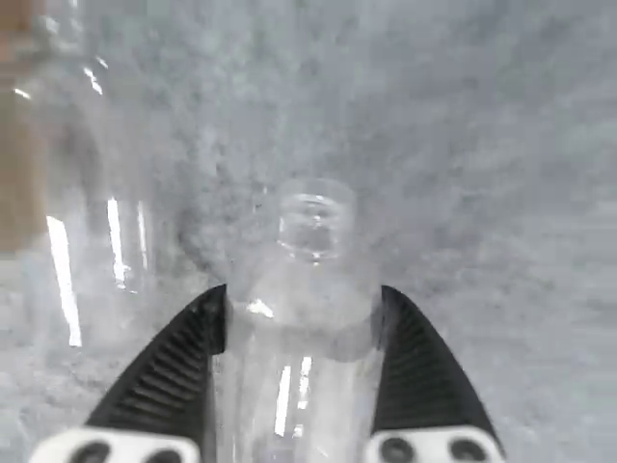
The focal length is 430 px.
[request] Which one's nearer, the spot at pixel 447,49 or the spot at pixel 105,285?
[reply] the spot at pixel 447,49
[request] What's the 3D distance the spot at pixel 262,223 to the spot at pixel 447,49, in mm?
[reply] 93 mm
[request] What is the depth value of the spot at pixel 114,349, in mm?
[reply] 195 mm
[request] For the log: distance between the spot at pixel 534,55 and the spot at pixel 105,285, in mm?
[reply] 189 mm
